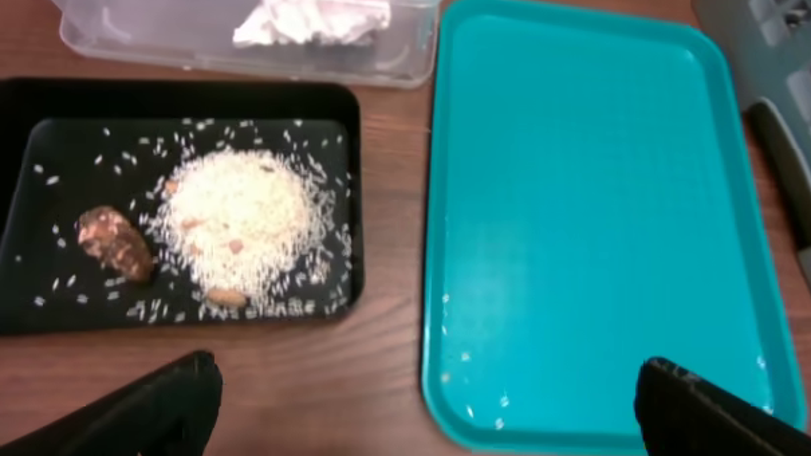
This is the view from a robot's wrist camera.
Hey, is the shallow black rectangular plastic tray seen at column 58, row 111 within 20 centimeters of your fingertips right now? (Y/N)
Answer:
N
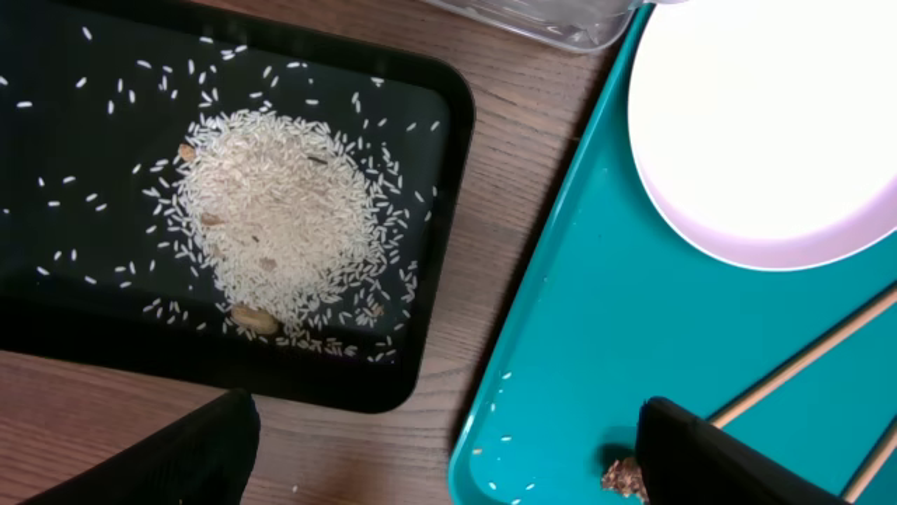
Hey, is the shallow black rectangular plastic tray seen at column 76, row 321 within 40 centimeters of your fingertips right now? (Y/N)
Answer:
Y
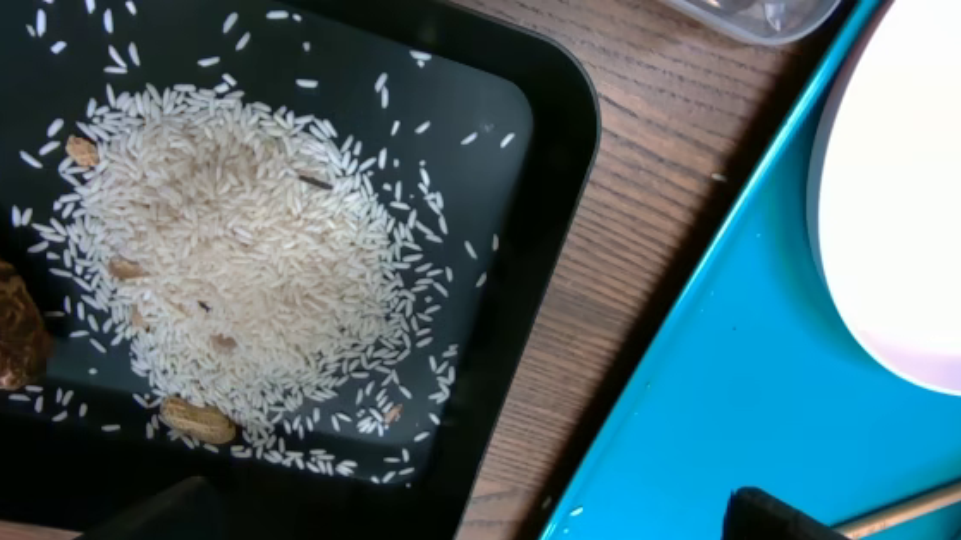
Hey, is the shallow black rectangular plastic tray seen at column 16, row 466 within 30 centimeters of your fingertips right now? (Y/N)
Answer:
Y
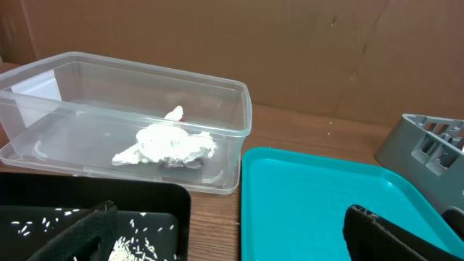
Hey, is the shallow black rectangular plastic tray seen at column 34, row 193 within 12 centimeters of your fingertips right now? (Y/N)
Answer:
N
